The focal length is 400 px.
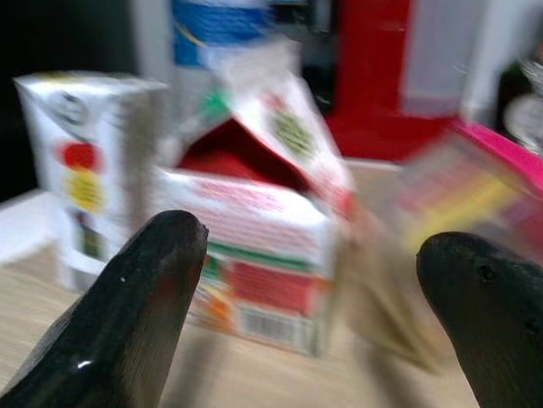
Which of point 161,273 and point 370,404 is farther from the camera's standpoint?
point 370,404

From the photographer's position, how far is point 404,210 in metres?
0.166

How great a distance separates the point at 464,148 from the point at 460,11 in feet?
0.880

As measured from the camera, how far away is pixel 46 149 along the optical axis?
16.7 cm

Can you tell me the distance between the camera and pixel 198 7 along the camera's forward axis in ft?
0.691

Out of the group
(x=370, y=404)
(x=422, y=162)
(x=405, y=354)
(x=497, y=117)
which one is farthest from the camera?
(x=497, y=117)

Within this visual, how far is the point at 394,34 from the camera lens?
1.226 ft

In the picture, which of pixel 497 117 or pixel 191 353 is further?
pixel 497 117

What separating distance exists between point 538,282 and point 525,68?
0.437 metres

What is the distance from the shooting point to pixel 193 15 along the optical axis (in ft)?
0.699

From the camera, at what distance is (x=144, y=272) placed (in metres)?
0.070

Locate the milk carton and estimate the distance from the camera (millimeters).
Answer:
[262,241], 143 millimeters

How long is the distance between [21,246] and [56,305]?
0.235 ft

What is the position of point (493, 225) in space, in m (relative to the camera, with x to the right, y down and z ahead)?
(0.072, 0.007, 0.127)

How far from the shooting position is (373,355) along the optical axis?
15.8 cm

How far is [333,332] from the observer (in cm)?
16.9

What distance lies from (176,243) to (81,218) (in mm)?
109

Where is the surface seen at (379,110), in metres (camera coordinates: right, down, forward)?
(0.110, -0.095, 0.402)
